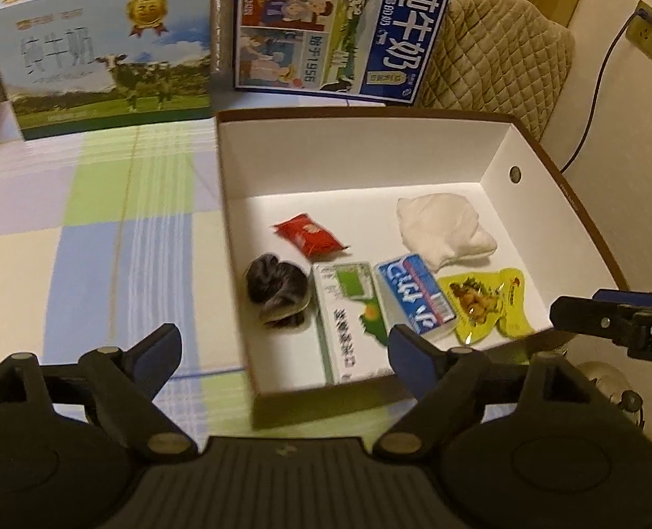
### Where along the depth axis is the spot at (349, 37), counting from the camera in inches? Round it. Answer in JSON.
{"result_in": 18}

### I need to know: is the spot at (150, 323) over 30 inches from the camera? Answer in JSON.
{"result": false}

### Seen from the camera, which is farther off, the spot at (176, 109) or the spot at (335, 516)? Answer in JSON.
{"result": "spot at (176, 109)"}

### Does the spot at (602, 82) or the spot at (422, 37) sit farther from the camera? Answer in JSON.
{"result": "spot at (602, 82)"}

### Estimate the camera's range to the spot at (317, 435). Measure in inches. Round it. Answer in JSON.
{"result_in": 12}

